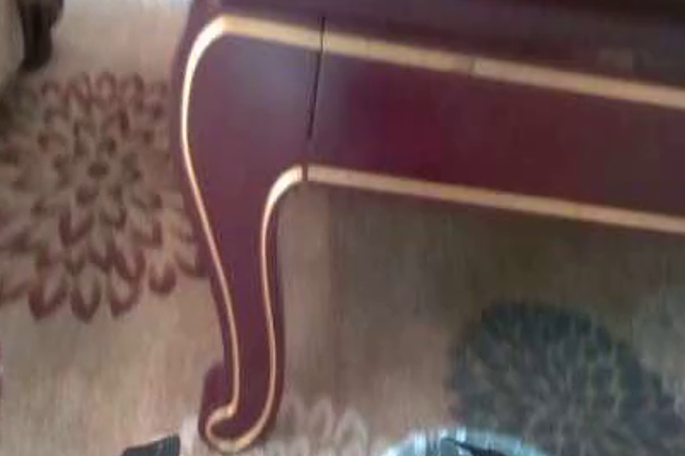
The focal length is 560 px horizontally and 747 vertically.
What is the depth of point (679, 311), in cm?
98.1
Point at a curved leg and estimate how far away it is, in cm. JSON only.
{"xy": [245, 91], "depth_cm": 48.1}
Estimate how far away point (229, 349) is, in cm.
64.1
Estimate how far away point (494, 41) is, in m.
0.445
